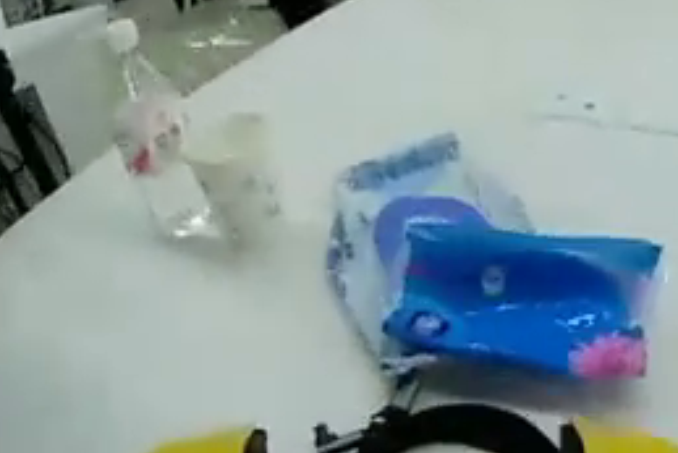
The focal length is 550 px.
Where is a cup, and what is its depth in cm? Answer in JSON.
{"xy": [229, 153], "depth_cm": 35.6}
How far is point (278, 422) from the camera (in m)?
0.27
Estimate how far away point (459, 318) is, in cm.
27.1
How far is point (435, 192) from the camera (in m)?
0.40
